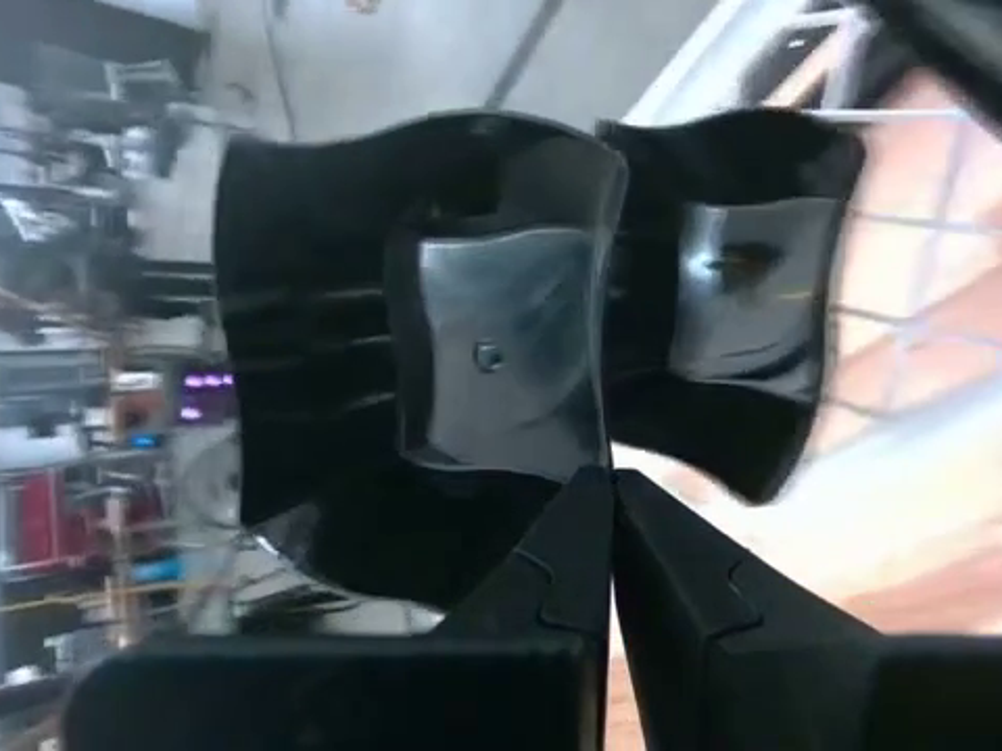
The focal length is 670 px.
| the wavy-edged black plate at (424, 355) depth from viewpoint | 136 millimetres. |
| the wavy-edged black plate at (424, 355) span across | 72 millimetres. |
